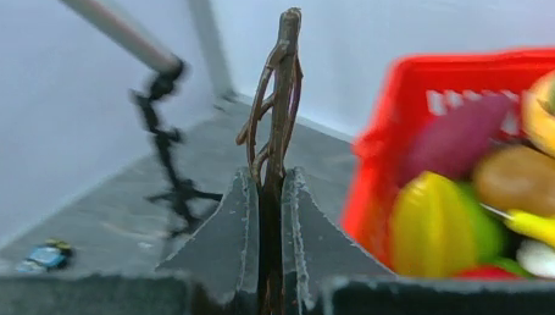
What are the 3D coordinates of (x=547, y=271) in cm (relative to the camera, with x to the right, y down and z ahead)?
(17.9, 7.5, 35.3)

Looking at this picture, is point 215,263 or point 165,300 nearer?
point 165,300

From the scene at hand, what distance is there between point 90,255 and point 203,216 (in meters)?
0.158

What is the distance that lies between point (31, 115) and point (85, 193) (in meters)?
0.147

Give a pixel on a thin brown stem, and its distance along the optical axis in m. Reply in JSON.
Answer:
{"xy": [283, 66], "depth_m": 0.123}

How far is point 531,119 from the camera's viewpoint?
41.2 centimetres

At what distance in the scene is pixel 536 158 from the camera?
39.3cm

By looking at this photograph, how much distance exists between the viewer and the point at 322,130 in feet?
2.796

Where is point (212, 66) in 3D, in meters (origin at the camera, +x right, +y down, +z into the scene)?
(-0.124, -0.175, 1.003)

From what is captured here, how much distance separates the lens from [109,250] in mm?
717

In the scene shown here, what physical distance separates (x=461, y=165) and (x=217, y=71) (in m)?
0.683

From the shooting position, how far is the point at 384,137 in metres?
0.402

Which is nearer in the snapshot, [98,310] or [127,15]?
[98,310]

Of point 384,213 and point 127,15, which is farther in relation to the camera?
point 127,15

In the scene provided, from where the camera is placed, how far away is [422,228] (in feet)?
1.213

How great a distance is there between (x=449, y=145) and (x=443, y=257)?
0.277 feet

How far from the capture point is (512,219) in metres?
0.380

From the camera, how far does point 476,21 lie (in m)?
0.580
